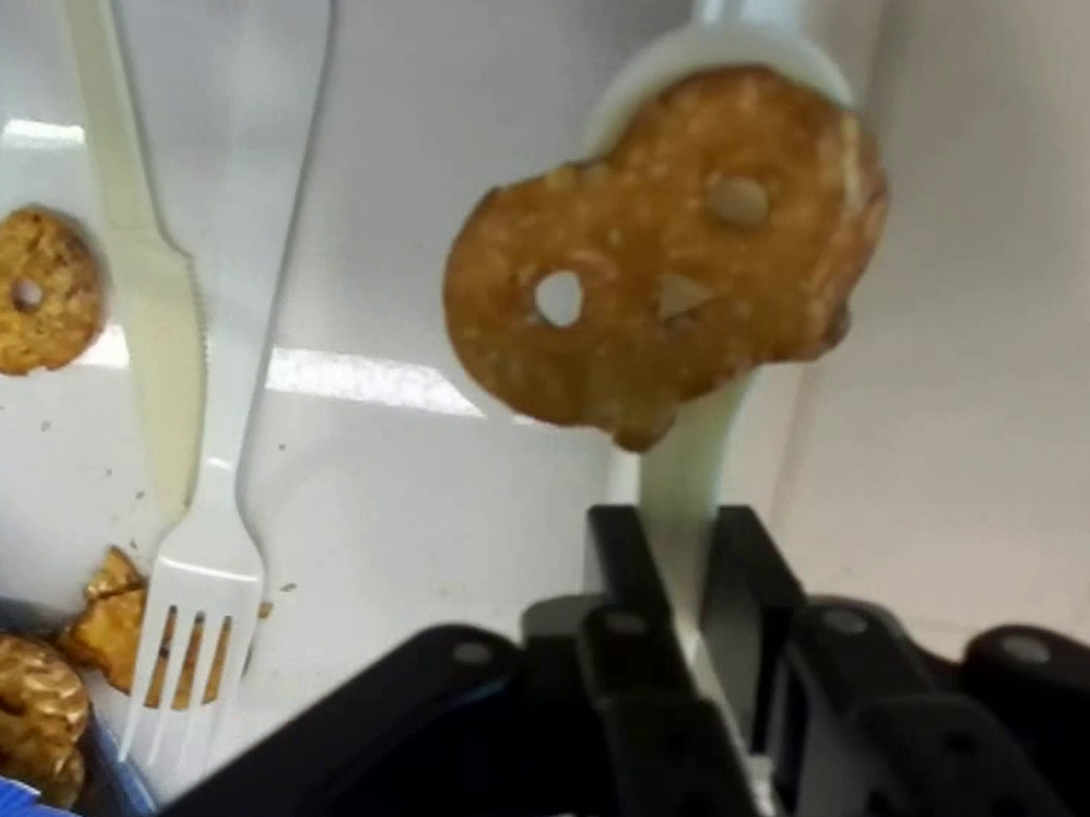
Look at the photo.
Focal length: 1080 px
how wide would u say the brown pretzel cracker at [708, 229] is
0.035 m
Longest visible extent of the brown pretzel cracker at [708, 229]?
0.061 m
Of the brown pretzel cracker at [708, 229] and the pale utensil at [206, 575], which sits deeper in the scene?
the pale utensil
